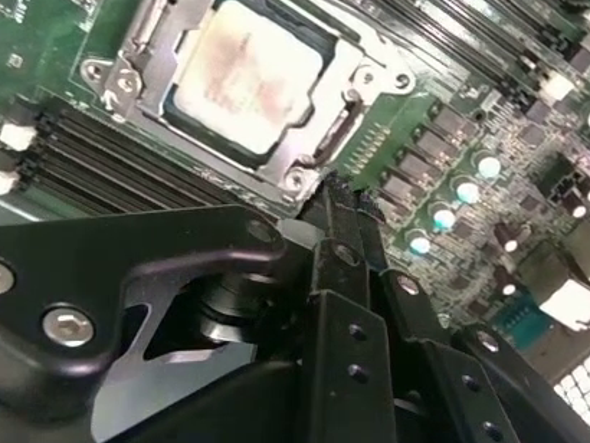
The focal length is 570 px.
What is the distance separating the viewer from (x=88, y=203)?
0.752ft

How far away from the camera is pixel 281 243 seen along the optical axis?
0.366 ft

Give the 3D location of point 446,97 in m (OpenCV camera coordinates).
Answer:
(0.055, -0.045, 0.206)

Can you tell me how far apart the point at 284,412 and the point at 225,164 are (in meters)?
0.151

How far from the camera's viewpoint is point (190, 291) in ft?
0.349

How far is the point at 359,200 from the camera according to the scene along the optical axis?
15.7 centimetres

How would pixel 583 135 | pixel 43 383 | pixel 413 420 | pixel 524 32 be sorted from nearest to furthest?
pixel 43 383, pixel 413 420, pixel 524 32, pixel 583 135

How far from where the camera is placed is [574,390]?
21.6 cm

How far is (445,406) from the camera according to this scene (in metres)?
0.085

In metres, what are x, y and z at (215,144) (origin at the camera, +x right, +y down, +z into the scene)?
(-0.029, -0.028, 0.213)

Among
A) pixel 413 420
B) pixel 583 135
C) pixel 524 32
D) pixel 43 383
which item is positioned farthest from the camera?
pixel 583 135

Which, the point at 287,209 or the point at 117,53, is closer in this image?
the point at 117,53

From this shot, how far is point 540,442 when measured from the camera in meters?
0.096

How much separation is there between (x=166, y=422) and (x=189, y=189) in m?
0.163

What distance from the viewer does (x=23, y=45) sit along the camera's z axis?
0.658 feet

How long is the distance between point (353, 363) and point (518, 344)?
19.2 centimetres

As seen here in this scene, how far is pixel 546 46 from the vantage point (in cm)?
19.0

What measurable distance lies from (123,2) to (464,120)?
12.5 cm

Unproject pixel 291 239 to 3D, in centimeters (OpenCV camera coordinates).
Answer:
(-0.1, 0.4, 12.4)

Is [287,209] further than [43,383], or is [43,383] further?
[287,209]

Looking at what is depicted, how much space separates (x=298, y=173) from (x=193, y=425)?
15.3 centimetres

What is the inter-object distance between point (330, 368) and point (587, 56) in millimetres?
151

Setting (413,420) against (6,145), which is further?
(6,145)
